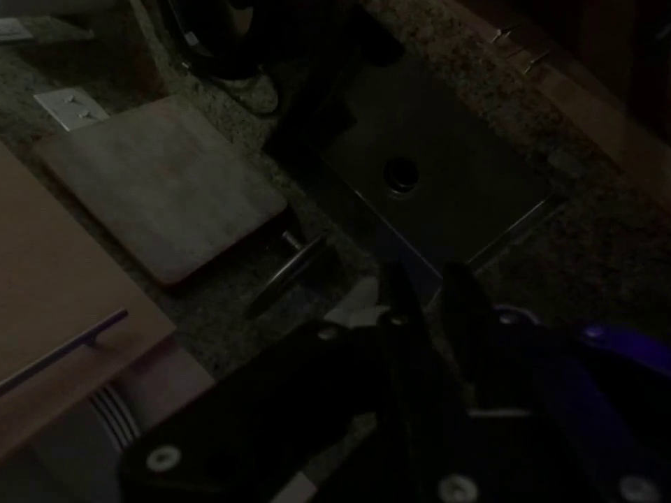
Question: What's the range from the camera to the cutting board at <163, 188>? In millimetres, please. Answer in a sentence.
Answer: The camera is separated from the cutting board at <163, 188> by 1072mm.

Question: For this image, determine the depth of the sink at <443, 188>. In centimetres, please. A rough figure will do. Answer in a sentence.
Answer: From the lens, the sink at <443, 188> is about 115cm away.

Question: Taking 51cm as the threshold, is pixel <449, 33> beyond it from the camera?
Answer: yep

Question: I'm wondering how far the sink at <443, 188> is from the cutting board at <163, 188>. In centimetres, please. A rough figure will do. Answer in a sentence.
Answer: The distance from the cutting board at <163, 188> to the sink at <443, 188> is 61cm.

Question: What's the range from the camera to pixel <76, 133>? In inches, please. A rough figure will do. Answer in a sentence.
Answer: Looking through the camera, pixel <76, 133> is about 41in away.

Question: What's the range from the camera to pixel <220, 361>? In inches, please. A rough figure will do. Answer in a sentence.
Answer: Pixel <220, 361> is at a depth of 37in.

